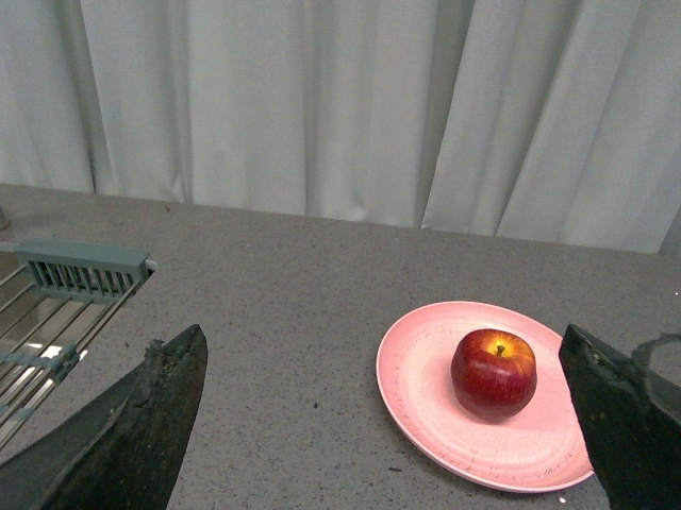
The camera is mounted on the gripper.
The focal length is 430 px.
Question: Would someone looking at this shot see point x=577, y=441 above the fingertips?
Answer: Nope.

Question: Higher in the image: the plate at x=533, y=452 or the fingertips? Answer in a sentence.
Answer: The fingertips are higher in the image.

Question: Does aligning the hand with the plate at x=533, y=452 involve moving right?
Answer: Yep.

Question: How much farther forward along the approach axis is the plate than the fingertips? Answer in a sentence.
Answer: Along the tool axis, the plate sits beyond the tool tip by 6.4 in.

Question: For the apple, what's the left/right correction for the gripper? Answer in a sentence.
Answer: The left/right gap between the gripper fingers and the apple measures 4.9 in right.

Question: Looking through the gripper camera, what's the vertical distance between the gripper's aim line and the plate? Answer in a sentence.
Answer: Aligning the fingers with the plate, as seen in the wrist camera, takes a vertical move of 10.7 in down.

